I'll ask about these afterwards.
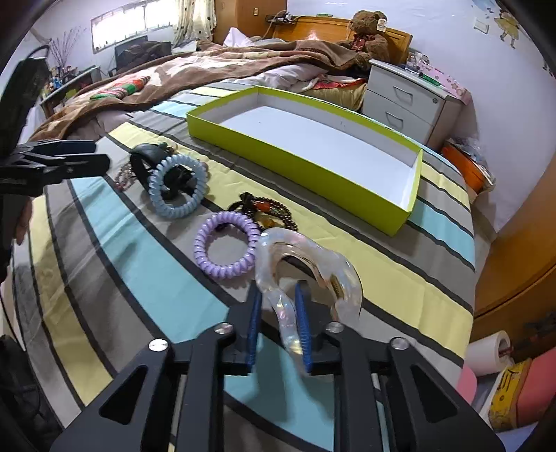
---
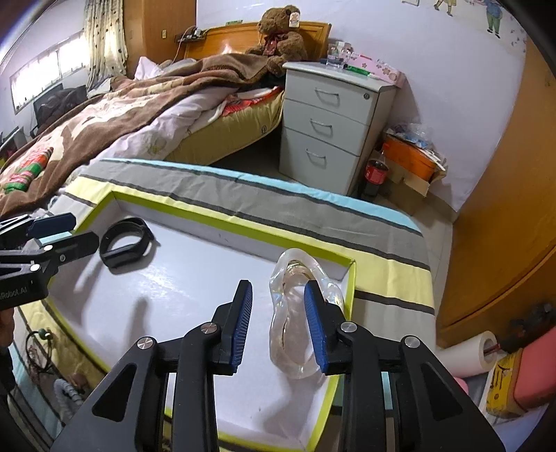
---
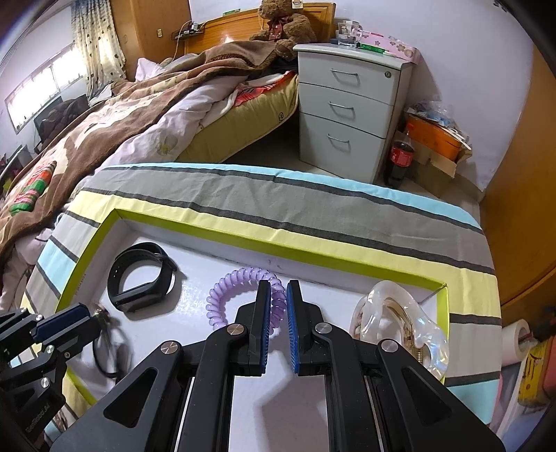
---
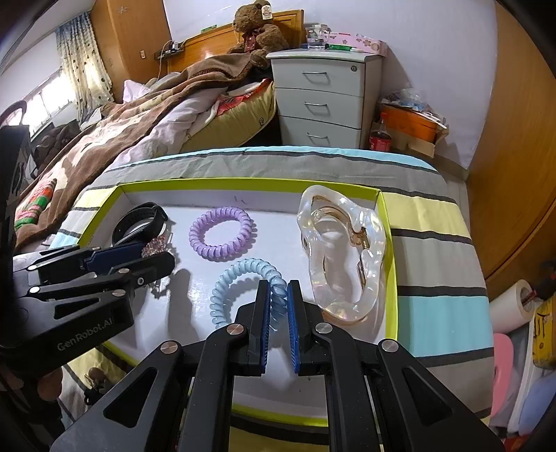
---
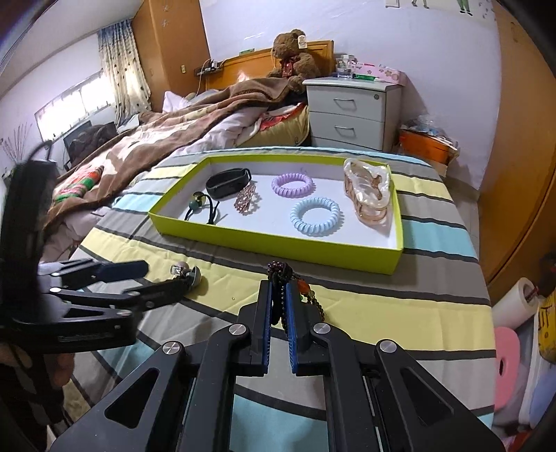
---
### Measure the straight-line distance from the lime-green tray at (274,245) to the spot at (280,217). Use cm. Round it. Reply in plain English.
Somewhere around 6 cm.

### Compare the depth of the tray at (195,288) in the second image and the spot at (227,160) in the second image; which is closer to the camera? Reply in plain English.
The tray at (195,288) in the second image, by the look of it.

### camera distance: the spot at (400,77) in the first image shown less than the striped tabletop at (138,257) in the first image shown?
no

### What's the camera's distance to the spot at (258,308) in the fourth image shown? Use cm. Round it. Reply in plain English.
The camera is 9 cm from the spot at (258,308) in the fourth image shown.

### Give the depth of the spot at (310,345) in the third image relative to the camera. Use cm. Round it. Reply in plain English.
I'd estimate 7 cm.

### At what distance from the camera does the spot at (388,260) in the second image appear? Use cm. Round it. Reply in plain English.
That's 20 cm.

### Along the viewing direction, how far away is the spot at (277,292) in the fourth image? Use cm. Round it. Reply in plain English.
Estimated at 12 cm.

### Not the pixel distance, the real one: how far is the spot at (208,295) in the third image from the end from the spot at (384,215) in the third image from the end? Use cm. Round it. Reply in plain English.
Approximately 16 cm.

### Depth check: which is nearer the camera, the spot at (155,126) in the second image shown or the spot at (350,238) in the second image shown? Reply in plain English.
Should be the spot at (350,238) in the second image shown.

